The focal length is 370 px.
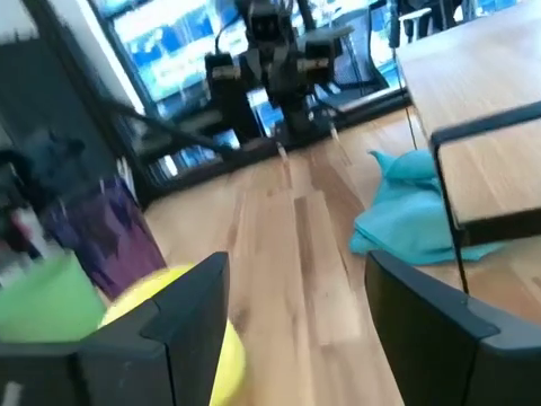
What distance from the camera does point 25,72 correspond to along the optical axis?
9.367 ft

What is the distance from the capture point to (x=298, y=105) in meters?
0.721

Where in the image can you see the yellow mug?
(230, 367)

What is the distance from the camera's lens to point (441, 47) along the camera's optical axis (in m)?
0.380

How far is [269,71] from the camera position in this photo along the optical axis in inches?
21.49

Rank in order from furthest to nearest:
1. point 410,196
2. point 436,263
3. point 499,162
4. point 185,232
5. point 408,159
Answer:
point 185,232 → point 408,159 → point 410,196 → point 436,263 → point 499,162

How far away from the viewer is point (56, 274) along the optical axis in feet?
1.154

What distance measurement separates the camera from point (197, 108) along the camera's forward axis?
1231 mm

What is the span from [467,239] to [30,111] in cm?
356.8

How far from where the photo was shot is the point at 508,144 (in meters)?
0.164

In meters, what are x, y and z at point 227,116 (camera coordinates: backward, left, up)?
(-1.114, 0.132, 0.262)

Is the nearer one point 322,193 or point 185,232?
point 322,193

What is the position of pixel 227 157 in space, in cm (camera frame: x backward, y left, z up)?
(-78.4, 9.3, 9.8)

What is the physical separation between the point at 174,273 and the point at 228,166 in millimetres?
495

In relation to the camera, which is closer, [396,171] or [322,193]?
[396,171]

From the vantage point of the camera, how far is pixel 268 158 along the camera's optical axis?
2.509 ft

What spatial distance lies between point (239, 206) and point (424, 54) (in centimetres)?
34.8

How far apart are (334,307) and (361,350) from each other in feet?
0.179
